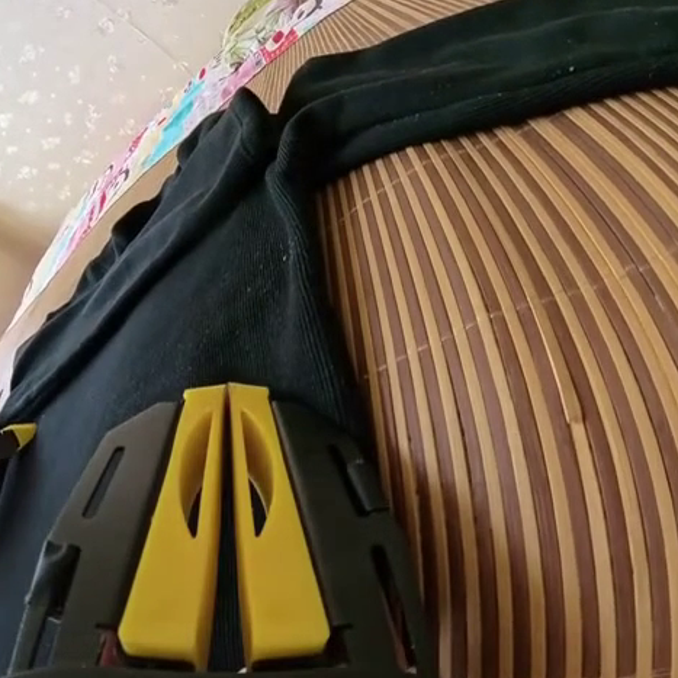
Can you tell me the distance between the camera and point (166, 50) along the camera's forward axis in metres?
1.257

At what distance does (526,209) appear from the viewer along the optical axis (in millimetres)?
148

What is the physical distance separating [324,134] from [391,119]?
0.123 ft

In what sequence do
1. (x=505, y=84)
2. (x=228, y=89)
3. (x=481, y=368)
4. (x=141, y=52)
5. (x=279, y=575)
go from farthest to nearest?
(x=141, y=52)
(x=228, y=89)
(x=505, y=84)
(x=481, y=368)
(x=279, y=575)

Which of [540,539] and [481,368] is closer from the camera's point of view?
[540,539]

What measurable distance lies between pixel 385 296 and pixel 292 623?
0.124 metres

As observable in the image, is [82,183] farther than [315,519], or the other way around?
[82,183]

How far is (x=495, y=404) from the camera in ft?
0.373

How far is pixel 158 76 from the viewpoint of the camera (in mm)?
1331

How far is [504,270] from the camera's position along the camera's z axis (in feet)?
0.453

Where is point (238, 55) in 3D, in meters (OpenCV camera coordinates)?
(-0.213, -0.773, 0.959)

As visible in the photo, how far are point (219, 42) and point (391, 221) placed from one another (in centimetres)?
155.4

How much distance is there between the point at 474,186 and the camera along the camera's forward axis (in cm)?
16.8

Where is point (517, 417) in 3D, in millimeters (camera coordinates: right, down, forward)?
(50, 19, 108)

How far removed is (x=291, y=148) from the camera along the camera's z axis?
0.698 ft

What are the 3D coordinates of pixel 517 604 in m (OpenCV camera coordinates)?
(0.046, 0.058, 0.080)

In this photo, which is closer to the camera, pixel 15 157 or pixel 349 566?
pixel 349 566

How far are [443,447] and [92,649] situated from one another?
0.327ft

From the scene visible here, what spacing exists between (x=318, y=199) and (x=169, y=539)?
206 millimetres

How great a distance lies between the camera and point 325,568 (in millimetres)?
67

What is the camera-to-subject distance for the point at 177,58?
4.229 feet

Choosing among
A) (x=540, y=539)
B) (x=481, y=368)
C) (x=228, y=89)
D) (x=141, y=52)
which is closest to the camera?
(x=540, y=539)

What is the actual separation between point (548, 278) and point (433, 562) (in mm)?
92
